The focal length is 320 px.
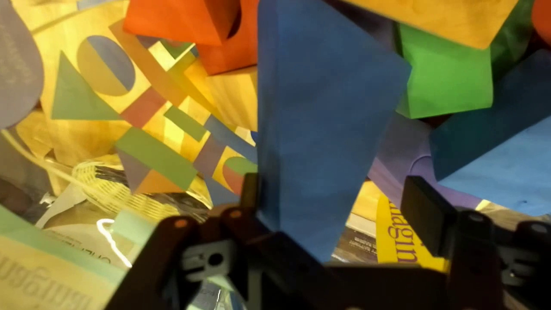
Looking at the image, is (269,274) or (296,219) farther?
(296,219)

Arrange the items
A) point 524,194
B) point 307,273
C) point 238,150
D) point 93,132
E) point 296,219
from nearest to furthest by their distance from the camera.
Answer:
point 307,273
point 296,219
point 524,194
point 238,150
point 93,132

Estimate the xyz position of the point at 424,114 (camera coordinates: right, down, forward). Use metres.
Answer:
(0.074, -0.020, 0.157)

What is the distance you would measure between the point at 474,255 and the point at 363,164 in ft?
0.18

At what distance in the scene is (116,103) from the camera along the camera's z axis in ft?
0.64

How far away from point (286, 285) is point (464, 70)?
12.6 centimetres

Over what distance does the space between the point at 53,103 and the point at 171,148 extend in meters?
0.07

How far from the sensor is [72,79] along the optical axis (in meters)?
0.17

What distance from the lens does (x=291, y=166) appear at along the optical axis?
0.12 m

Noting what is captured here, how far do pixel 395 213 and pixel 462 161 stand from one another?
0.412 ft

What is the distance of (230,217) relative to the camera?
0.12m

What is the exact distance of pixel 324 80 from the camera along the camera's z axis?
0.422 feet

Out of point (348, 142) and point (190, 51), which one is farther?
point (190, 51)

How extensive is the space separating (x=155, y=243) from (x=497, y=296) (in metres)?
0.09

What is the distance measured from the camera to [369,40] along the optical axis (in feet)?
0.45

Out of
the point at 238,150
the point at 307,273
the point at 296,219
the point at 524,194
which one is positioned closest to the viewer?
the point at 307,273

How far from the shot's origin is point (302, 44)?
0.13 m

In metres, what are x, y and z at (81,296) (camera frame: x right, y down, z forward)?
(-0.085, 0.062, 0.138)

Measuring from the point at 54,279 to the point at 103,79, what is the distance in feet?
0.38

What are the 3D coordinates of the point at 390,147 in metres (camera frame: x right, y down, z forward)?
(0.073, -0.005, 0.202)

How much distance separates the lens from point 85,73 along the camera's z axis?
0.18m

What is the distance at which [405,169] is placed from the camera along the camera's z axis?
0.20 m
